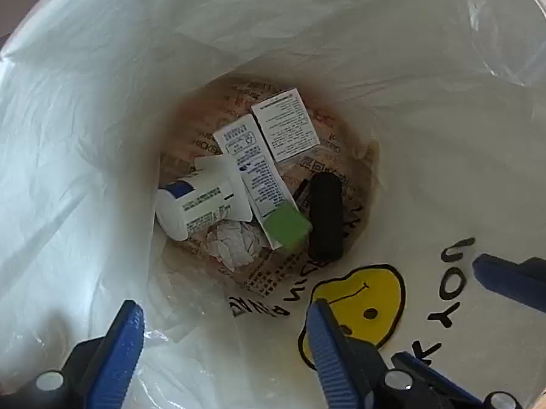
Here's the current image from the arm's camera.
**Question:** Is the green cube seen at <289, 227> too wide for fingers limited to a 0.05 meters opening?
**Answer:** nope

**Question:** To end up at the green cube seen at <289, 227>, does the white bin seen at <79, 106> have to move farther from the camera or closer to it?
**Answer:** farther

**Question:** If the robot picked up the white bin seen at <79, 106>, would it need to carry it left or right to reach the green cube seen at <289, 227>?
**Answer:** right

